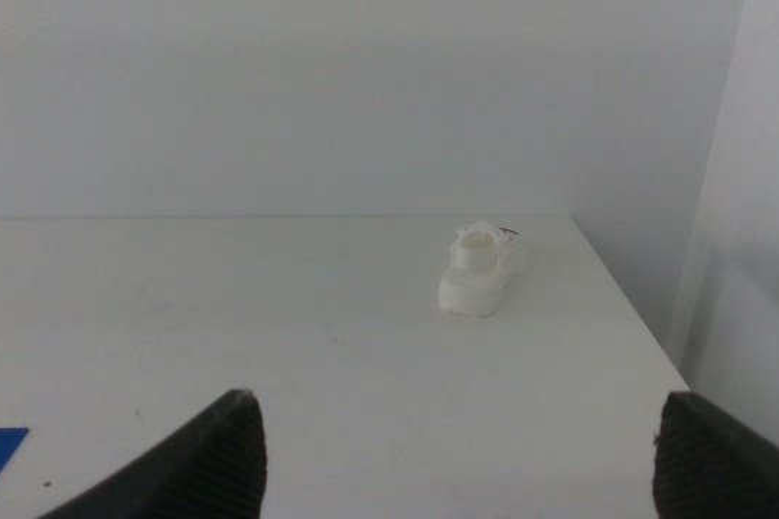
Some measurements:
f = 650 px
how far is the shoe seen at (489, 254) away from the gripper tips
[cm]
37.9 cm
